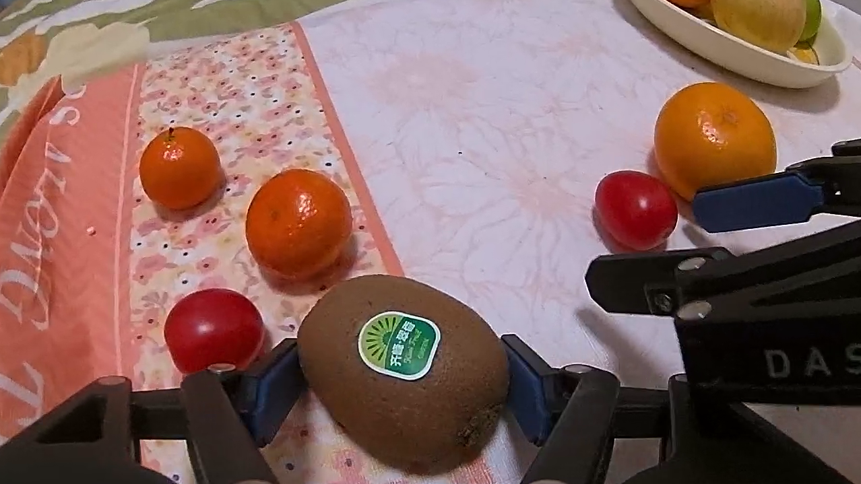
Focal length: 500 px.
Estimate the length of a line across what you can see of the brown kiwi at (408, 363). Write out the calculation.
Real size ≈ 4.7 cm
Edges: (351, 436), (458, 301)
Apparent size = sqrt((458 - 351)^2 + (436 - 301)^2) = 172 px
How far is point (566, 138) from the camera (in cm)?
22.8
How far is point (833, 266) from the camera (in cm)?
7.1
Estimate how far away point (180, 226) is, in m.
0.205
